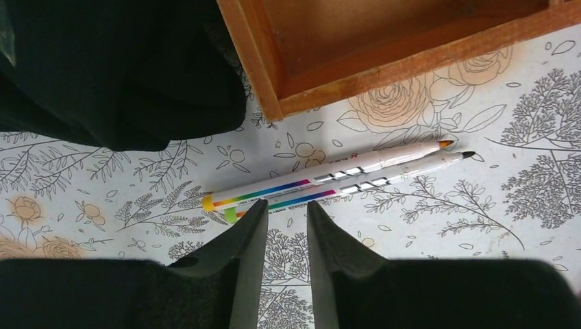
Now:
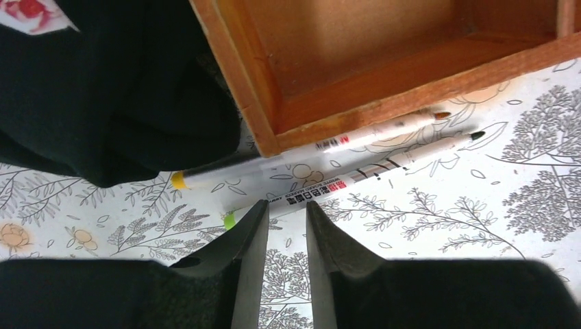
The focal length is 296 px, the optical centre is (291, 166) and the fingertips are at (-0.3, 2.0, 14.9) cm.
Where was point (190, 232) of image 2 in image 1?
[194, 209]
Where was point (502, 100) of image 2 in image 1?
[501, 82]
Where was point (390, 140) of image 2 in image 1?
[391, 121]
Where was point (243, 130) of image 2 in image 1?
[249, 106]
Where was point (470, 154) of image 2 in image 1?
[469, 136]
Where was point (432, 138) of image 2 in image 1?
[432, 119]
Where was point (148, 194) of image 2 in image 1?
[155, 170]
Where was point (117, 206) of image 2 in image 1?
[125, 181]
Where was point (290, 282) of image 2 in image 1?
[291, 263]
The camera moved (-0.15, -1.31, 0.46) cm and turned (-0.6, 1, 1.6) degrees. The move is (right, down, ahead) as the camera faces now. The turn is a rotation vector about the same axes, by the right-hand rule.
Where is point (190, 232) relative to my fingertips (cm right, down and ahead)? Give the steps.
Match in image 1: (194, 209)
Lens distortion: small
With the camera's turn undone = (194, 209) rotated by (0.6, -1, -1.6) degrees = (190, 209)
Parallax in y = 209 - 232 = -23 px
Pixels from centre = 209 - 166 = 43 px
Depth = (focal length * move down - pixels from centre * move ahead) / parallax = (296 * (-1.31) - 43 * 0.46) / (-23) = (-387.76 - 19.78) / (-23) = -407.54 / (-23) = 17.7 cm
Right of the camera = (x - centre x) * depth / focal length = (190 - 291) * 17.7 / 296 = -6.0 cm
Down from the camera = (y - centre y) * depth / focal length = (232 - 166) * 17.7 / 296 = 3.9 cm
Offset = (right, down, depth) - fingertips = (-6.0, 3.9, 17.7) - (-0.3, 2.0, 14.9) = (-5.7, 1.9, 2.8) cm
Between the fingers? no
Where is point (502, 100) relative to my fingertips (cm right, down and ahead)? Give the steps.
Match in image 1: (501, 82)
Lens distortion: small
With the camera's turn undone = (501, 82) rotated by (0.6, -1, -1.6) degrees = (492, 74)
Parallax in y = 74 - 100 = -26 px
Pixels from centre = 74 - 166 = -92 px
Depth = (focal length * move down - pixels from centre * move ahead) / parallax = (296 * (-1.31) - (-92) * 0.46) / (-26) = (-387.76 - (-42.32)) / (-26) = -345.44 / (-26) = 13.3 cm
Right of the camera = (x - centre x) * depth / focal length = (502 - 291) * 13.3 / 296 = 9.5 cm
Down from the camera = (y - centre y) * depth / focal length = (100 - 166) * 13.3 / 296 = -3.0 cm
Offset = (right, down, depth) - fingertips = (9.5, -3.0, 13.3) - (-0.3, 2.0, 14.9) = (9.8, -5.0, -1.6) cm
Between the fingers? no
